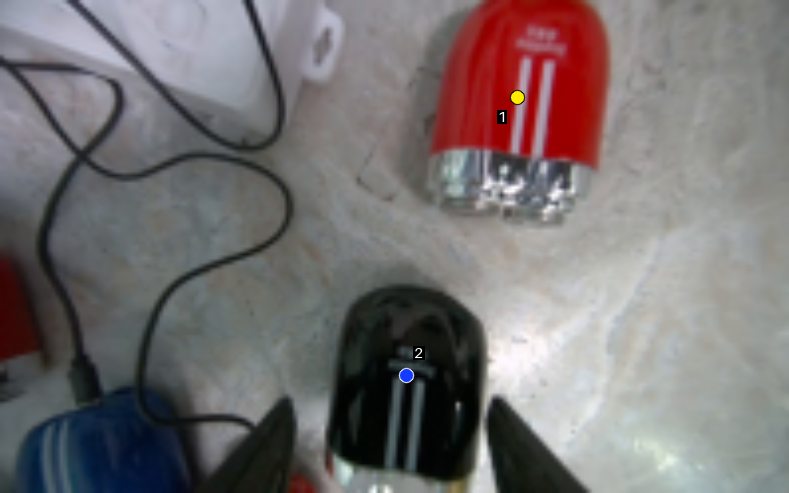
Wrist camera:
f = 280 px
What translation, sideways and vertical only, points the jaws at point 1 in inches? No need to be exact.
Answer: 2 inches to the right, then 4 inches up.
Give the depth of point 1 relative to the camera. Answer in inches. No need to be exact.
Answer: About 3 inches.
